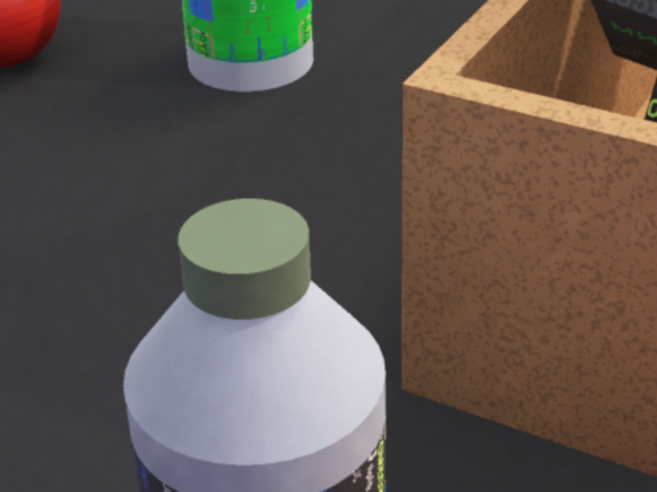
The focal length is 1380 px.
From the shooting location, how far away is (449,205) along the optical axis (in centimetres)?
42.2

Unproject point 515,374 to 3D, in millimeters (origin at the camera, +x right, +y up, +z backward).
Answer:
(61, -42, -446)

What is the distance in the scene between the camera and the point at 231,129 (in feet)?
2.043

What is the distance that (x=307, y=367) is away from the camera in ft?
1.045

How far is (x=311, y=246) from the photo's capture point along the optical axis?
0.547 metres

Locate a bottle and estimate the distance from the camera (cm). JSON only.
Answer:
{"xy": [261, 455], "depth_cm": 31.5}

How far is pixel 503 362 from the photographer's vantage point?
44.6cm

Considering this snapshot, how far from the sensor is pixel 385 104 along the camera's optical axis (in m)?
0.637

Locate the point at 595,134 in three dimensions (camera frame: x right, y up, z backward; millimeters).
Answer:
(74, 31, -383)

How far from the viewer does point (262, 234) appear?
31.6 centimetres

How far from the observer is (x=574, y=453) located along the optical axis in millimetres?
449
